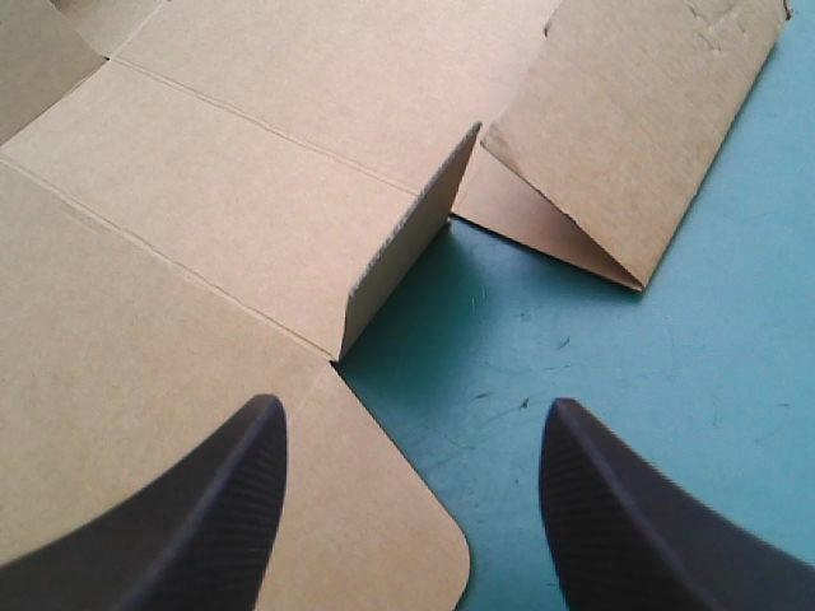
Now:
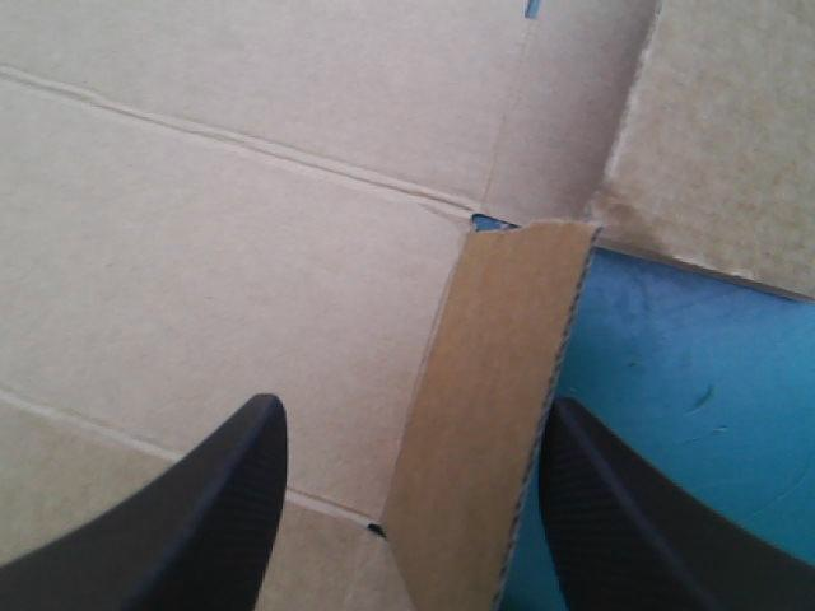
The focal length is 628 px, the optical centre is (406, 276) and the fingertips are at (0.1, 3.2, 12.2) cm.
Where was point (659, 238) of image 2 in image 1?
[519, 165]
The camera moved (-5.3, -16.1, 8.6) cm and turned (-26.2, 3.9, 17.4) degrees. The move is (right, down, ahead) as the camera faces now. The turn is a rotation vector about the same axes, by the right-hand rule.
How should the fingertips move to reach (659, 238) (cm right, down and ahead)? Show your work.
In image 1: (519, 165)
Lens distortion: small
Without the rotation = (519, 165) rotated by (26.2, -3.9, -17.4) degrees = (399, -208)
Disparity in y = -208 - 238 = -446 px
Pixels from centre = -208 - 276 = -484 px
Depth = (focal length * move down - pixels from centre * move ahead) / disparity = (628 * (-16.1) - (-484) * 8.6) / (-446) = (-10110.8 - (-4162.4)) / (-446) = -5948.4 / (-446) = 13.3 cm
Right of the camera = (x - centre x) * depth / focal length = (659 - 406) * 13.3 / 628 = 5.4 cm
Down from the camera = (y - centre y) * depth / focal length = (238 - 276) * 13.3 / 628 = -0.8 cm
Offset = (right, down, depth) - fingertips = (5.4, -0.8, 13.3) - (0.1, 3.2, 12.2) = (5.3, -4.0, 1.1) cm
Between the fingers? no
